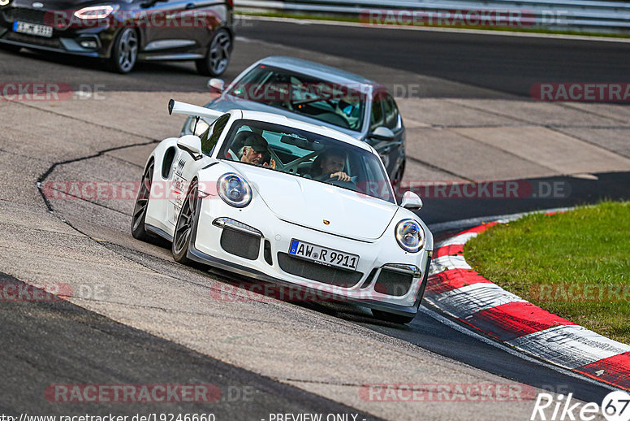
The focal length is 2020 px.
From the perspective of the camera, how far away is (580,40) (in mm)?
65067

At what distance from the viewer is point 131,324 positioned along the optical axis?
10.5 metres

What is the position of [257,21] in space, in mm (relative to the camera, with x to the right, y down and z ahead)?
(-1547, -5100, 54465)

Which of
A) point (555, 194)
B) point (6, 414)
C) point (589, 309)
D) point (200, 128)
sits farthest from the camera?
point (555, 194)

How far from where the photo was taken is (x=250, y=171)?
1492cm

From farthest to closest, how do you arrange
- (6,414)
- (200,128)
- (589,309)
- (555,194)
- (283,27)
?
(283,27), (555,194), (200,128), (589,309), (6,414)

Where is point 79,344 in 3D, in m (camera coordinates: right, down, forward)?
(-1.14, 0.65, 9.76)

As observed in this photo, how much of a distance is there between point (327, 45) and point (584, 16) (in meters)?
18.5

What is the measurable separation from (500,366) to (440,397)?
303 centimetres

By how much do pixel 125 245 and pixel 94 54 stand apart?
16.6 meters

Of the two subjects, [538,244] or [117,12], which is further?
[117,12]

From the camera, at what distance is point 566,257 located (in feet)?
66.8

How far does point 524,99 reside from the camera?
44.1 m

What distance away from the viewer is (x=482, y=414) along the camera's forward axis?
388 inches

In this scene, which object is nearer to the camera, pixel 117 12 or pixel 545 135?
pixel 117 12

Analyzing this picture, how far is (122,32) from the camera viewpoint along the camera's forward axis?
104 feet

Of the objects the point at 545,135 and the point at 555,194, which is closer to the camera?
the point at 555,194

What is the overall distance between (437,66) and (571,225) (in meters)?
24.5

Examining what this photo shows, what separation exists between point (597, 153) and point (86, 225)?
2212cm

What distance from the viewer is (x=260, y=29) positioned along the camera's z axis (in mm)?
51247

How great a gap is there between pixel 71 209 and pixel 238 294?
5047 mm

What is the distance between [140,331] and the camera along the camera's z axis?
1039 cm

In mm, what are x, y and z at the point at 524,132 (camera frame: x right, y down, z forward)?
(3951, -1481, 38096)
